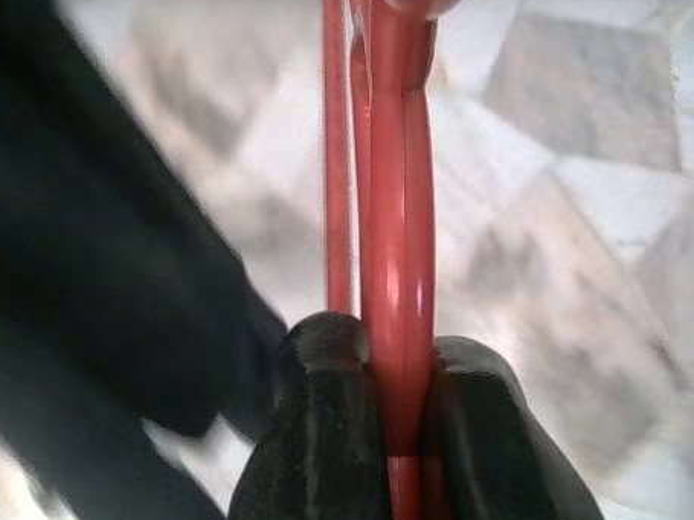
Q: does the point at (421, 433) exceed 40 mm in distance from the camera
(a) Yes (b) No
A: (a) Yes
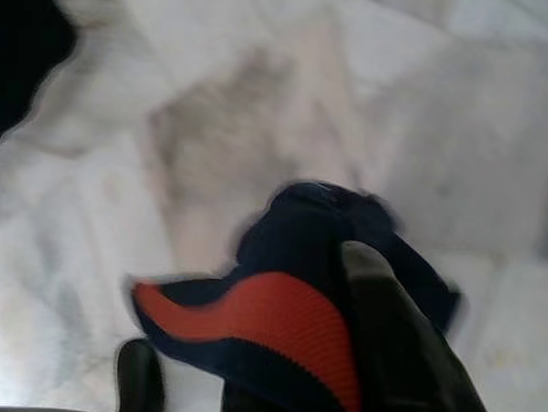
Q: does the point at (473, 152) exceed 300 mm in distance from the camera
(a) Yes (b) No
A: (a) Yes
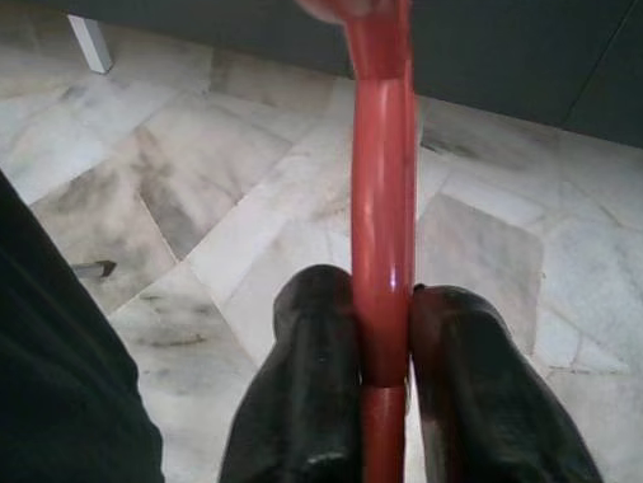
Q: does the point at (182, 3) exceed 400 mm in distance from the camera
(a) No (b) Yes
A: (b) Yes
